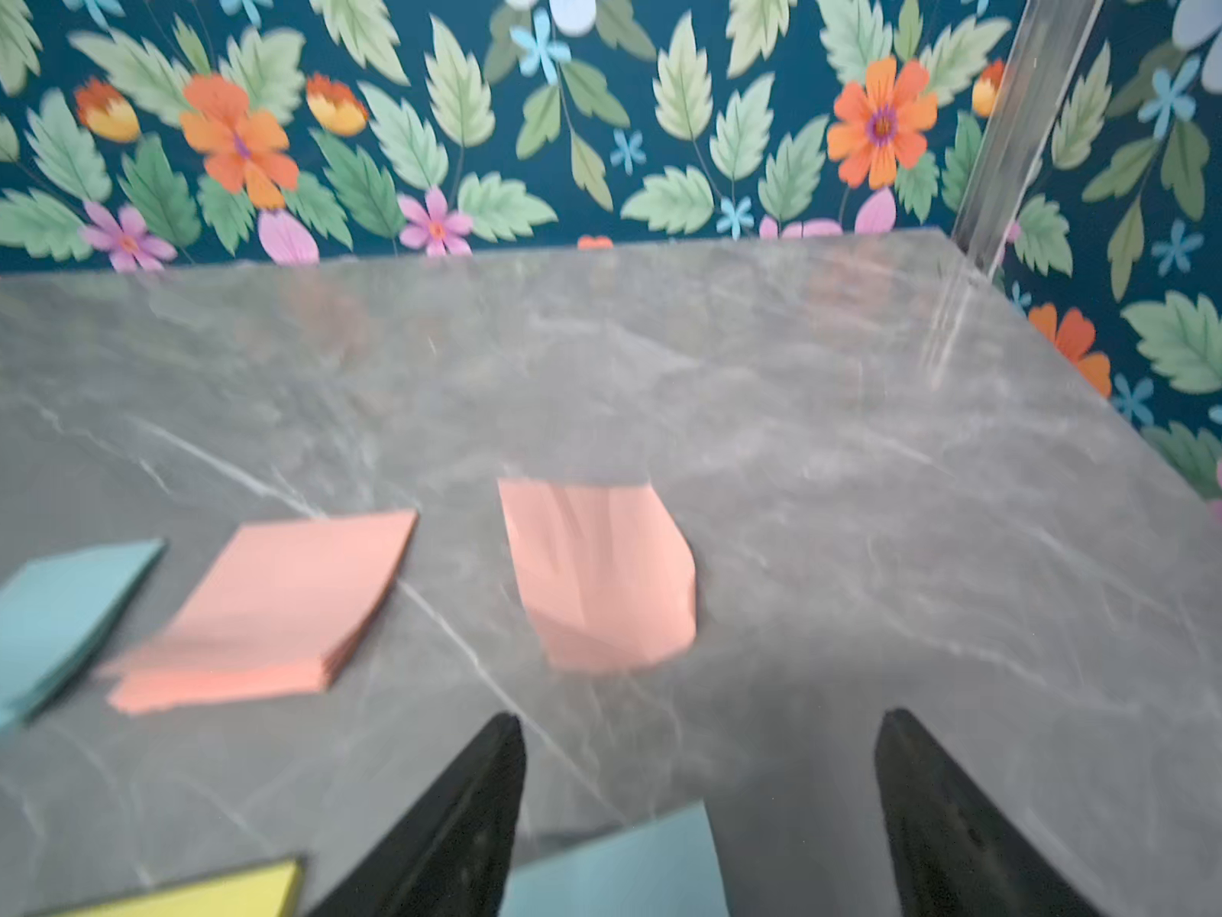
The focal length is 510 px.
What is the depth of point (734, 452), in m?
0.260
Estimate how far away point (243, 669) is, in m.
0.174
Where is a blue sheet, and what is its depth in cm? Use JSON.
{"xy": [649, 870], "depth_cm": 14.6}
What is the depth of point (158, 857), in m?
0.148
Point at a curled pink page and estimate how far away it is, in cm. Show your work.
Pixel: (598, 549)
Edge pixels: (589, 487), (623, 670)
Apparent size = sqrt((623 - 589)^2 + (670 - 487)^2) = 186 px
Actual size: about 7.9 cm
Depth = focal length * actual size / apparent size = 510 * 7.9 / 186 = 21.7 cm
